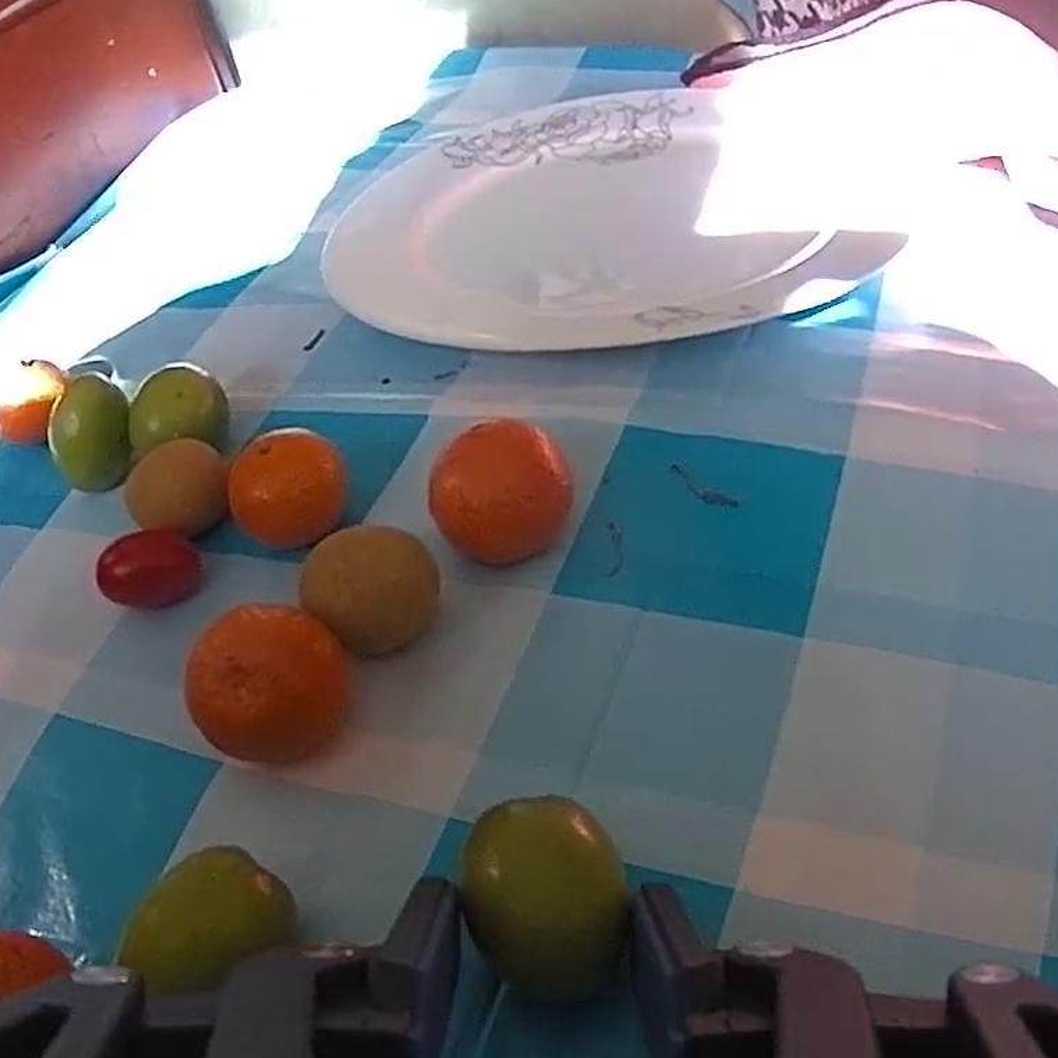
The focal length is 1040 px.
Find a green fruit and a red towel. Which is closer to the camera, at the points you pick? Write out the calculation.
Green fruit: at (540, 864), depth ~ 13.9 cm
Red towel: at (958, 78), depth ~ 33.0 cm
Depths: 13.9 < 33.0
Answer: green fruit
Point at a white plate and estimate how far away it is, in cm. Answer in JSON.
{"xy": [579, 222], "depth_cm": 33.3}
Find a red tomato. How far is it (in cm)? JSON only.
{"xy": [152, 569], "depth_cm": 24.6}
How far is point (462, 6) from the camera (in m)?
0.48
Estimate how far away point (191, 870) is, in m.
0.18
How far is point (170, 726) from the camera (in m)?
0.23
